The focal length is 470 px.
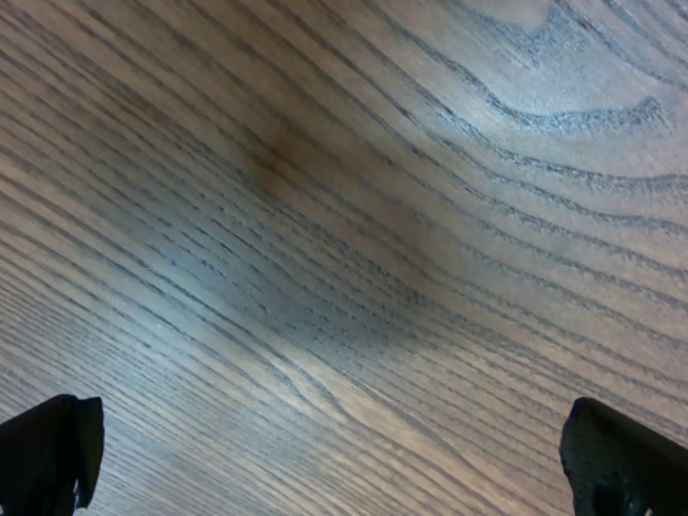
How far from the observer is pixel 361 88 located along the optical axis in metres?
0.127

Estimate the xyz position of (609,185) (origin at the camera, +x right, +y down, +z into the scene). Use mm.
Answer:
(75, -21, 136)

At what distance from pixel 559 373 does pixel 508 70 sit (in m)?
0.100

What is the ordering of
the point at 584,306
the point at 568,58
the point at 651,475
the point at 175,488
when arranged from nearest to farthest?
the point at 651,475 < the point at 568,58 < the point at 584,306 < the point at 175,488

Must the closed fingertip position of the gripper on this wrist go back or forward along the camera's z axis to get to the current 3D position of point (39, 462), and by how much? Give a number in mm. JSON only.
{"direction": "back", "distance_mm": 19}

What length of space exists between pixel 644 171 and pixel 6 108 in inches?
7.23

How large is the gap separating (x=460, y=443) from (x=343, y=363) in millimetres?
55

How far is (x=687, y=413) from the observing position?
0.548 feet

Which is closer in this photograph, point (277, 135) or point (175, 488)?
point (277, 135)

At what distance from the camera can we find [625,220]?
14.0 cm

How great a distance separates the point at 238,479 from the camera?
18.4cm

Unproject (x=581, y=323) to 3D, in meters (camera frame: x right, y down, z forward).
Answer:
(0.076, 0.021, 0.154)

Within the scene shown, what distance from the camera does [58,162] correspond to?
0.135 m

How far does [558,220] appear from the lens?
0.140m

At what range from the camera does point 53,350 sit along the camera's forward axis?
6.38 inches

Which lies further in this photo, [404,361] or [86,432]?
[404,361]

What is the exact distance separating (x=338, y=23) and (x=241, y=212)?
5.9 centimetres

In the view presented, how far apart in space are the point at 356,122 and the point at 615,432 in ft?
0.307

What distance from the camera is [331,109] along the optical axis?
0.129 metres

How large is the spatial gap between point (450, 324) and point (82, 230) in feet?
0.404

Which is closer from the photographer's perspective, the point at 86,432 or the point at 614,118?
the point at 86,432

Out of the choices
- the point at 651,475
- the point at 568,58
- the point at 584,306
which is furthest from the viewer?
the point at 584,306

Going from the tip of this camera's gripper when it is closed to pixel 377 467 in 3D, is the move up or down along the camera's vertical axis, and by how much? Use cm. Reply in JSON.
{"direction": "down", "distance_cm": 4.7}

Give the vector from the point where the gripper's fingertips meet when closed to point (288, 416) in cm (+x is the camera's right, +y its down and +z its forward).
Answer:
(-1.3, 2.5, 7.6)

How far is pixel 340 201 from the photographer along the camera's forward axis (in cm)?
13.9

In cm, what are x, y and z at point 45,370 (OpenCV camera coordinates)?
(-11.2, 4.2, 16.6)

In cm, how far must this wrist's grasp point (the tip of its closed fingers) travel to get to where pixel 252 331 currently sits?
6.7
